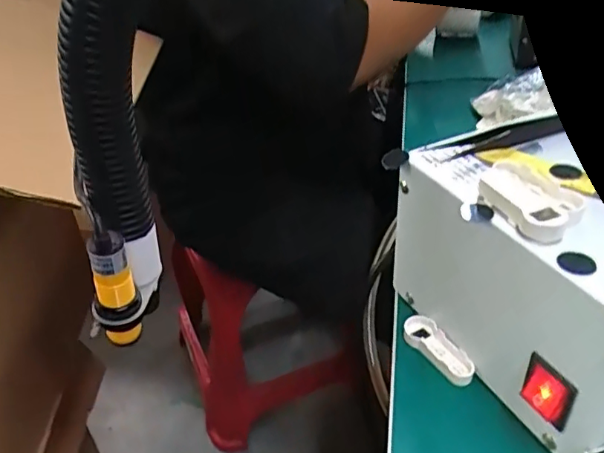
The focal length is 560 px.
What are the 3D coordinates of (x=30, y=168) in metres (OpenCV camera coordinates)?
(-0.285, -0.060, 0.591)

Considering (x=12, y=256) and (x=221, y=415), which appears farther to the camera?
(x=221, y=415)

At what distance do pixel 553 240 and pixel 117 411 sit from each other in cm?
118.0

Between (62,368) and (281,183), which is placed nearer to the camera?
(62,368)

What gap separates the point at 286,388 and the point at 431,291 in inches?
32.00

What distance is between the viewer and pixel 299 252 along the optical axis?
1.335 metres

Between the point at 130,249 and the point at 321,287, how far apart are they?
1110 millimetres

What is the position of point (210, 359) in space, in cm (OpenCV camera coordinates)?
(-17.7, 25.8, 109.3)

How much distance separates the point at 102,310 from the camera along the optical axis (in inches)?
10.95

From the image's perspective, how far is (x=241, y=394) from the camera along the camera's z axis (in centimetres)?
110.7

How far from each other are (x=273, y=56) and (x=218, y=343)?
55.9 cm

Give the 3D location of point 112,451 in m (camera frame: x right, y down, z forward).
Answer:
(-0.384, 0.456, 1.145)

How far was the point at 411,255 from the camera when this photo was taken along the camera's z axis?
354 mm

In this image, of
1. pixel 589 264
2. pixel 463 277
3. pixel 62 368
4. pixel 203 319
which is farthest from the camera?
pixel 203 319

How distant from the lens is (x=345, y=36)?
840 mm

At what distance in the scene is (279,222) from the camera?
1222 mm

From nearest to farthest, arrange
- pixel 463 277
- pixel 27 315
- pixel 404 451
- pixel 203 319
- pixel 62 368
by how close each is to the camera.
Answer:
pixel 404 451
pixel 463 277
pixel 27 315
pixel 62 368
pixel 203 319

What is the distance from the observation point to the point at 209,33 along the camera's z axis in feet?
1.924

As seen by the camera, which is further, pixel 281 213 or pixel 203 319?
pixel 203 319

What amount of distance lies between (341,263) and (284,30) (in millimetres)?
728

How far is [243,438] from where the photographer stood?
3.676 ft

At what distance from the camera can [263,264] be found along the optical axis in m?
1.317

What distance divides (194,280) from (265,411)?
32.8cm
